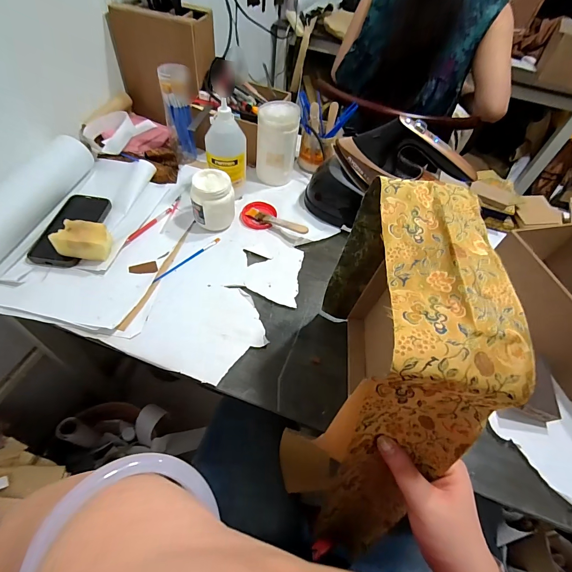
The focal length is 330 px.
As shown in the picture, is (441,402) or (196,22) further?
(196,22)

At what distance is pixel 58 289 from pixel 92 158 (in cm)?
32.1

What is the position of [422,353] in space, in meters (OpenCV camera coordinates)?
(0.091, 0.045, 0.218)

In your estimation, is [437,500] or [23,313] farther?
[23,313]

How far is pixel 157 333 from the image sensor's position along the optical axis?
19.31 inches

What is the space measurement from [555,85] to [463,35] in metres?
0.763

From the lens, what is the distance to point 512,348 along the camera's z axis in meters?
0.224

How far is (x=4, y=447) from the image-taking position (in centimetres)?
67.1

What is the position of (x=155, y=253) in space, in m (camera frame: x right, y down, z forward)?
(-0.232, -0.059, 0.578)

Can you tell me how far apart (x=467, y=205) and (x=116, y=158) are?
690 millimetres

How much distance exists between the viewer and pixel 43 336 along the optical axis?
0.791 metres

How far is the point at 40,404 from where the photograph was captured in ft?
2.720

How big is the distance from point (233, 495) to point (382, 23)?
126.9 cm

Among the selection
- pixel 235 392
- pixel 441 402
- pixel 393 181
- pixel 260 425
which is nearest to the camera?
pixel 441 402

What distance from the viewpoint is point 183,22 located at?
63.8 cm

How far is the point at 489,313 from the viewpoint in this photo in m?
0.232

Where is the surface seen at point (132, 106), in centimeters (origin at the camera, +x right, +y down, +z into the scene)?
(-37.5, -43.9, 79.7)

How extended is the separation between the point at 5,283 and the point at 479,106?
1232mm

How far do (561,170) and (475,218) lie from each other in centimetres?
171.1

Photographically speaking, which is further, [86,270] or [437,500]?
[86,270]

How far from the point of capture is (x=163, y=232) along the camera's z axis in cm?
61.0

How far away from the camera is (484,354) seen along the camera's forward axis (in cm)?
21.9

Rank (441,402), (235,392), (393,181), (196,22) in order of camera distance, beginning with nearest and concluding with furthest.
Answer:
1. (441,402)
2. (393,181)
3. (235,392)
4. (196,22)
